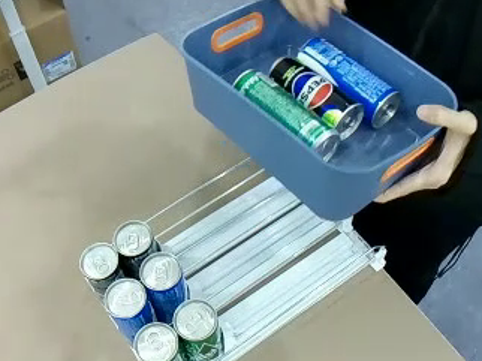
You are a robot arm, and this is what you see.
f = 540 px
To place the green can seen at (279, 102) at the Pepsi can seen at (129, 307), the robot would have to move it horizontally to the left in the image.
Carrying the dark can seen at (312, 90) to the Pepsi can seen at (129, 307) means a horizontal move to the left in the frame.
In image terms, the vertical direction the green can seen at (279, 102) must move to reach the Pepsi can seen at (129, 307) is down.
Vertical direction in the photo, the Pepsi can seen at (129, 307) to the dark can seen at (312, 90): up.
